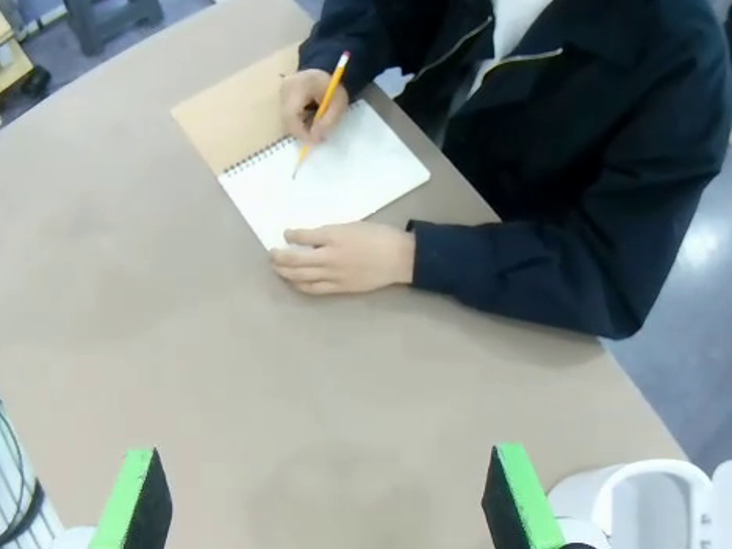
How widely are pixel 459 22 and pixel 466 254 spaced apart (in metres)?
0.308

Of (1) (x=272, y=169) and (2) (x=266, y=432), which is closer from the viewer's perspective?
(2) (x=266, y=432)

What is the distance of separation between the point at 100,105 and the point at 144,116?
0.251ft

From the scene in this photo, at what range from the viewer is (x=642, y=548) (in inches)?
19.76

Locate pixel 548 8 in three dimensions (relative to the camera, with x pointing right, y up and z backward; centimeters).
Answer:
(18.5, 27.8, -52.5)

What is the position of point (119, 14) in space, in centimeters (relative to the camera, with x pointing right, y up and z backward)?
(-92.2, 99.5, -186.2)

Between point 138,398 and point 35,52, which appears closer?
point 138,398

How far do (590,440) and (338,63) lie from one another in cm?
50.4

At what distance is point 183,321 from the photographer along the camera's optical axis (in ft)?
1.939

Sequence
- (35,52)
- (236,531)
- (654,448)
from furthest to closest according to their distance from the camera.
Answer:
(35,52) > (654,448) > (236,531)

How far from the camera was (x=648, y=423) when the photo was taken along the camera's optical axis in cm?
56.3

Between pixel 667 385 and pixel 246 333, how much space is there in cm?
139.2

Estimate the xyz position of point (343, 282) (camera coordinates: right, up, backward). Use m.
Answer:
(-0.023, -0.008, -0.585)

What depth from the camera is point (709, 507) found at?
40.4 cm

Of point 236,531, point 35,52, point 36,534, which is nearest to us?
point 236,531

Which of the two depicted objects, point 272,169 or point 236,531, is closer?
point 236,531

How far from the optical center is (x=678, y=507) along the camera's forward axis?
44.0cm

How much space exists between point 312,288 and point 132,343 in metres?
0.206

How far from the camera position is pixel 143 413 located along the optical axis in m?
0.550

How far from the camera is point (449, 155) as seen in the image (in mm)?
752

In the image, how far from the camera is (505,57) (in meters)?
0.596

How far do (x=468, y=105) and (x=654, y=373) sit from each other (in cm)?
123.2

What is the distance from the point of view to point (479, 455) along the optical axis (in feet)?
1.793
